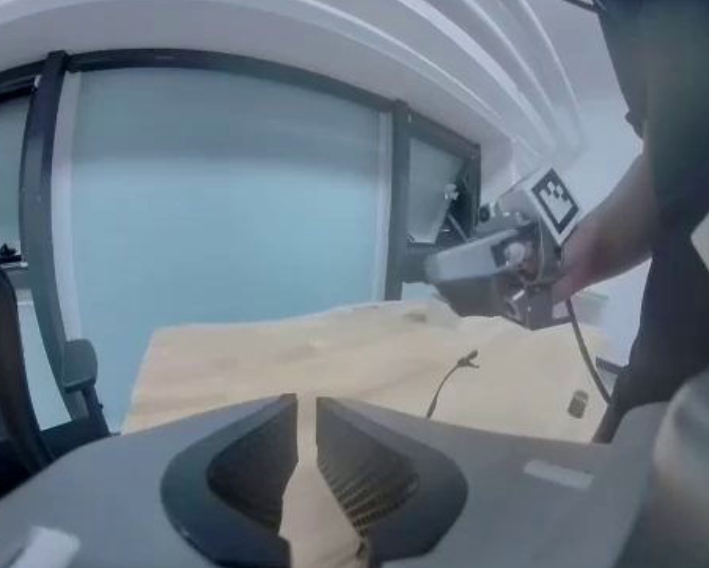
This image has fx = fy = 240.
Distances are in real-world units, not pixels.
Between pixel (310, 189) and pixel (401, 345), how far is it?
87.6 cm

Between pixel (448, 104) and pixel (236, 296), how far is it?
162.4 cm

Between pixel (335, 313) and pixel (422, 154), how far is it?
143.9 cm

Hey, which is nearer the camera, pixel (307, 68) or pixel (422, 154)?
pixel (307, 68)

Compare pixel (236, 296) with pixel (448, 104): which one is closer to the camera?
pixel (236, 296)

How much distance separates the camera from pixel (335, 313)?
81.3 cm

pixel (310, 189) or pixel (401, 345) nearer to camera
pixel (401, 345)

